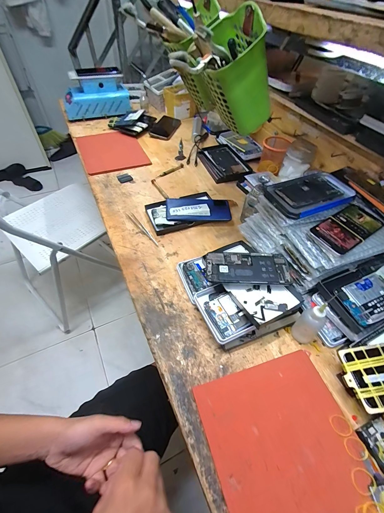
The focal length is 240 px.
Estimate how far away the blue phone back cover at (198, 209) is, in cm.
62.0
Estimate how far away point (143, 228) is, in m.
0.593
